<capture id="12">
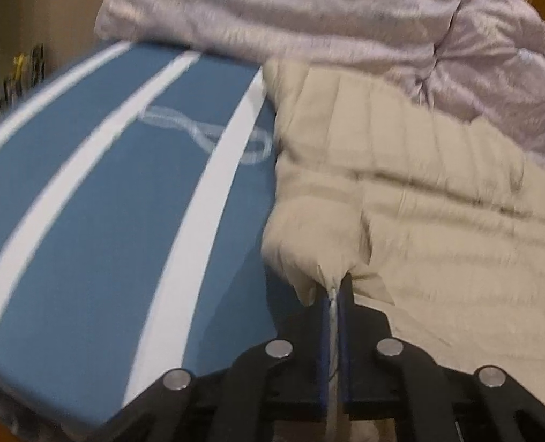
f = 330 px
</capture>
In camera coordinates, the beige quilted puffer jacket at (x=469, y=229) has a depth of 29.1 cm.
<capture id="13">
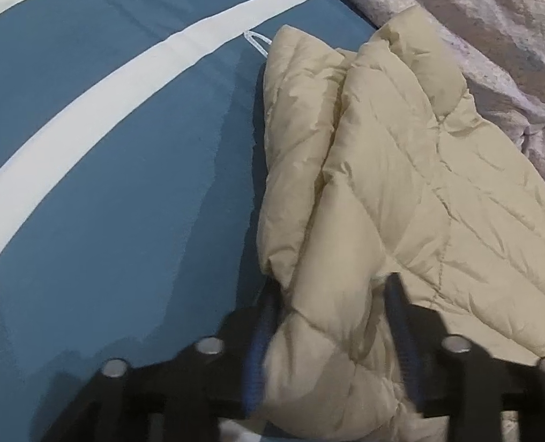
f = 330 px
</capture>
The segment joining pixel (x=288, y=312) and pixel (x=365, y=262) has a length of 3.3 cm.
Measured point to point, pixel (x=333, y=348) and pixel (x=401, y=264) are 5.7 cm apart.
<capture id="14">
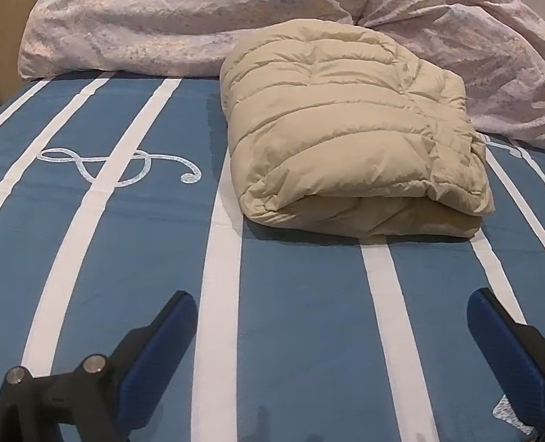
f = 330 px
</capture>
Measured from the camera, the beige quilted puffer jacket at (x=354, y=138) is 25.3 cm away.
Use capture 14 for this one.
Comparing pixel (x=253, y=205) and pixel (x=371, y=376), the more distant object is pixel (x=253, y=205).
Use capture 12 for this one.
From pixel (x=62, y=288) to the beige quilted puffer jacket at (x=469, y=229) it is 36.0 cm.
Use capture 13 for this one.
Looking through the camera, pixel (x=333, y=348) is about 9.8 cm away.
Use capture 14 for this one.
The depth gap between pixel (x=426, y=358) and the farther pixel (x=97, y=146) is 12.7 cm.
